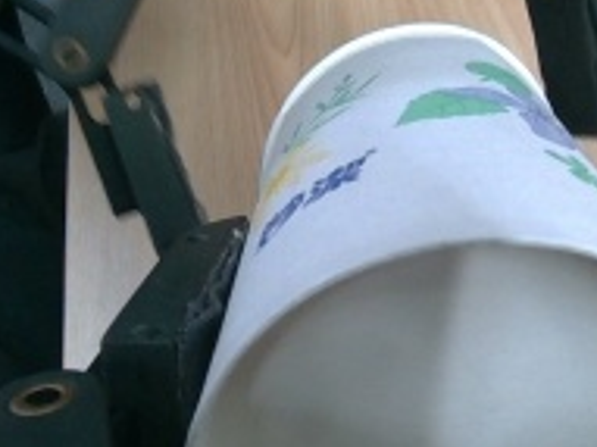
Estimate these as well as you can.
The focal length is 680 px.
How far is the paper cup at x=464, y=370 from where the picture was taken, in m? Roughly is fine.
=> About 0.07 meters
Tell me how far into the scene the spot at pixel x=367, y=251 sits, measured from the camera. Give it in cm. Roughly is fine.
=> About 6 centimeters
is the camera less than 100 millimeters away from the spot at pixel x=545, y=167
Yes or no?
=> Yes
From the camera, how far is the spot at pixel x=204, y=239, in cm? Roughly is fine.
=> About 10 centimeters
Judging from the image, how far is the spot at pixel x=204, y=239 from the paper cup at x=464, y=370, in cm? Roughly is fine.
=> About 4 centimeters
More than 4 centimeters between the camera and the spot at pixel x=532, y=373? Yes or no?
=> Yes
